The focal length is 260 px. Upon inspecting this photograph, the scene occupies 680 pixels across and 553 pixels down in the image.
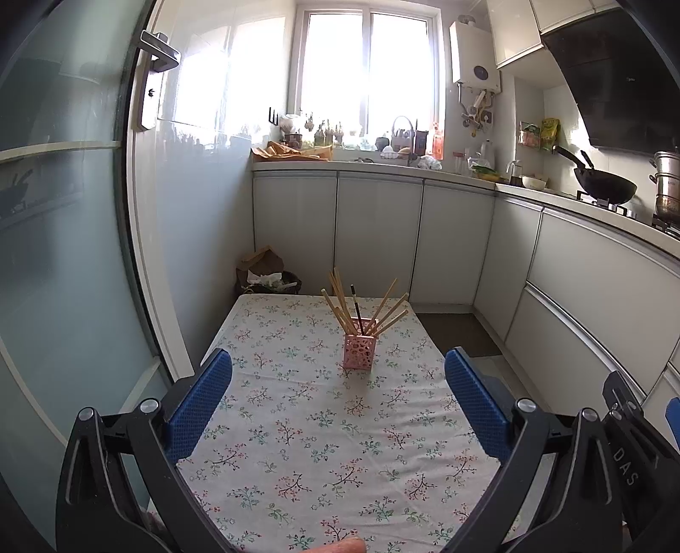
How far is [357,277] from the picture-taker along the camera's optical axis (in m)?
1.310

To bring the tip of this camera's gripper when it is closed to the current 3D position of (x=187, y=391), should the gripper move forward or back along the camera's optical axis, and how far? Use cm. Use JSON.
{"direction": "back", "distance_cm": 5.5}

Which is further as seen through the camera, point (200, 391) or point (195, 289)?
point (195, 289)

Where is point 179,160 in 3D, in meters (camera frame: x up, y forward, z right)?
(0.308, 0.541, -0.418)

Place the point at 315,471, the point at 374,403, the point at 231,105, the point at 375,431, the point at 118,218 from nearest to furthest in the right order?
1. the point at 118,218
2. the point at 315,471
3. the point at 375,431
4. the point at 374,403
5. the point at 231,105

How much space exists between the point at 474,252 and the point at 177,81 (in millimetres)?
1434

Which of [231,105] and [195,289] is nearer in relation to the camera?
[195,289]

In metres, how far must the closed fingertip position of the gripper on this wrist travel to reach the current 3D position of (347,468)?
0.354

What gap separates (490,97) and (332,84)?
1.125 meters

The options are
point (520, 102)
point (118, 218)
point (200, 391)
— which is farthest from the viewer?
point (520, 102)

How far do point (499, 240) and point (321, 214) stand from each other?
876mm

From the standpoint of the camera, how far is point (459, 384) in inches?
3.71

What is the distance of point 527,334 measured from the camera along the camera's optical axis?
2.799ft

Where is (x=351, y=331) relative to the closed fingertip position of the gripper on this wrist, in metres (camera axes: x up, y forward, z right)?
(-0.086, 0.464, 0.026)

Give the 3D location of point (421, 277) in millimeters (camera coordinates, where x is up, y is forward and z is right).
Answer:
(4, 1313, 423)

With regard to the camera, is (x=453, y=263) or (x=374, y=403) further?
(x=453, y=263)

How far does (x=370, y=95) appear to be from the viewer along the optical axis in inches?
59.21

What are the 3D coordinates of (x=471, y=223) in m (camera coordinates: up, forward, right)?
(0.277, 1.188, 0.667)

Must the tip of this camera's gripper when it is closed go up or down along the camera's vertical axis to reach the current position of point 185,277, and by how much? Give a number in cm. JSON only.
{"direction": "up", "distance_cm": 3.9}

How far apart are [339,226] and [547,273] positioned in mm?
927

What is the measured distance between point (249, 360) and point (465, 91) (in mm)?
1967

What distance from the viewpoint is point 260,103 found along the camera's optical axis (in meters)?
1.048

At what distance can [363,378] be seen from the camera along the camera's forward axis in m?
0.562

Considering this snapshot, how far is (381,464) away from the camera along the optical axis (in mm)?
356

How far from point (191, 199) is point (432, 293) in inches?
47.42

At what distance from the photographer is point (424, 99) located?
1.491 meters

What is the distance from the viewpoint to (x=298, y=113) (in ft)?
5.129
